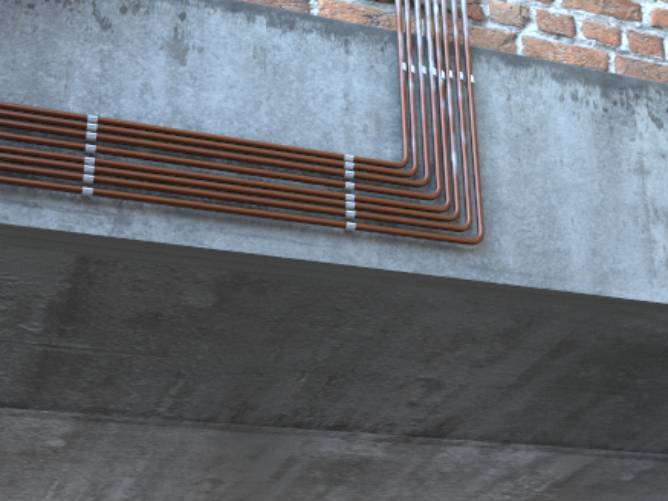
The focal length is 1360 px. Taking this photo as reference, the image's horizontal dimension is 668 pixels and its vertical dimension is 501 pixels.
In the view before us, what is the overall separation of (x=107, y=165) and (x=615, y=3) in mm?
1638

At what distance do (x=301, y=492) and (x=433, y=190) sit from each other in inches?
132

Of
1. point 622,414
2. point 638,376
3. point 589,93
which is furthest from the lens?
point 622,414

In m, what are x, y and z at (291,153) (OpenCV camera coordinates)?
(-0.10, -0.22, 3.12)

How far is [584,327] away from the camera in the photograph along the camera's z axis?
3.40m

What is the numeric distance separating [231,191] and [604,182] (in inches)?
38.6

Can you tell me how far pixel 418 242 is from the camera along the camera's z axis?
313 cm

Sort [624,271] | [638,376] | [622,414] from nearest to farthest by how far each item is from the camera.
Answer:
[624,271] < [638,376] < [622,414]

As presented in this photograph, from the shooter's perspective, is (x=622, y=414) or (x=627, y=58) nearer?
(x=627, y=58)

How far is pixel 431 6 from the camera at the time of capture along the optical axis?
359 centimetres

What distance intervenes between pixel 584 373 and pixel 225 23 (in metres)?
1.37

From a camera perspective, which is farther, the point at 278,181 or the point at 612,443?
the point at 612,443

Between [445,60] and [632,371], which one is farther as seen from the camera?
[632,371]

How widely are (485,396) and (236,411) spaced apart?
0.70 m

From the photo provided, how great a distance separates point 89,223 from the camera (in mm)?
2894

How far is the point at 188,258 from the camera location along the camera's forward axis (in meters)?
3.00

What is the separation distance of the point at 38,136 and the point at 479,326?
115 centimetres

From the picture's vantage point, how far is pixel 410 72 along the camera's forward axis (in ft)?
10.8

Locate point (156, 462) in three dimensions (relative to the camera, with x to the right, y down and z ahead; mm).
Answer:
(-734, 886, 5805)

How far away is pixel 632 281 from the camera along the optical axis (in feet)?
10.7

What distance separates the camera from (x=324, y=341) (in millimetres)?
3437

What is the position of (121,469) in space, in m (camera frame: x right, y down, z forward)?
(-0.89, 0.93, 5.88)

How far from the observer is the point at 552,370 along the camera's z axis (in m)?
3.67
